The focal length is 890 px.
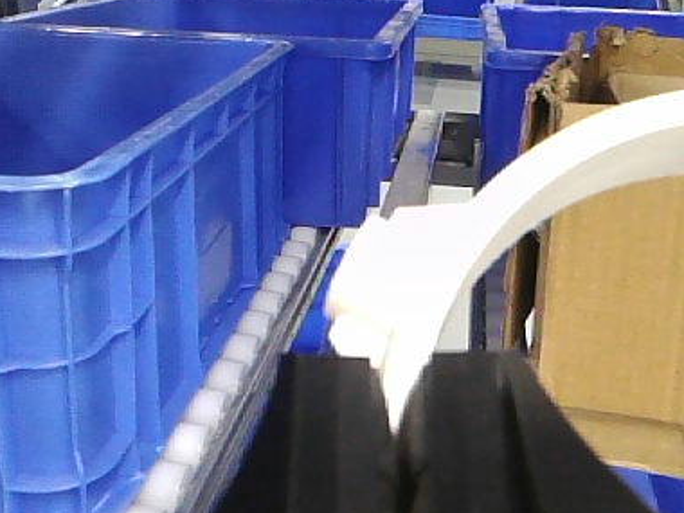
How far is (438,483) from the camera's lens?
8.9 centimetres

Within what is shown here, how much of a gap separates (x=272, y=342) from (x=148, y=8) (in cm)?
58.8

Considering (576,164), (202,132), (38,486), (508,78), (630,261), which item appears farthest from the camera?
(508,78)

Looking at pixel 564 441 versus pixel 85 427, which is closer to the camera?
pixel 564 441

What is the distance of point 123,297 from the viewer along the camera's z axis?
1.304 feet

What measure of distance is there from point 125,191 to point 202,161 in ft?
0.395

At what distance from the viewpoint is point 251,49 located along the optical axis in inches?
27.17

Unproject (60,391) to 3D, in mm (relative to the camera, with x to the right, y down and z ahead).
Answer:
(-112, 54, 377)

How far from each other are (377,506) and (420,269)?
0.156 feet

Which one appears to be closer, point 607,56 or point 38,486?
point 38,486

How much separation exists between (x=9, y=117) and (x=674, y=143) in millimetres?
693

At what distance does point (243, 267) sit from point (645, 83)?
328mm

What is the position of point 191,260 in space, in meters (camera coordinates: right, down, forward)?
(-0.078, 0.002, 0.479)

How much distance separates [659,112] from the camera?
138 millimetres

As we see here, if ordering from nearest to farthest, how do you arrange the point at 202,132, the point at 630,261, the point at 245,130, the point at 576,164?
the point at 576,164, the point at 630,261, the point at 202,132, the point at 245,130

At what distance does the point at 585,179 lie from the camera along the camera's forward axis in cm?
13.8

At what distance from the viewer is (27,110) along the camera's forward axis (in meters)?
0.744

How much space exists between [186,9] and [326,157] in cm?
43.2

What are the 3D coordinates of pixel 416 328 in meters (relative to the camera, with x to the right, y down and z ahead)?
(0.010, 0.010, 0.118)

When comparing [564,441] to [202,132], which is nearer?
[564,441]

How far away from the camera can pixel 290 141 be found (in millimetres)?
758

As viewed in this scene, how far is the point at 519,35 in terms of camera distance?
1.042 m

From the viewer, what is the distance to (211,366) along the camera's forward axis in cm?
53.7
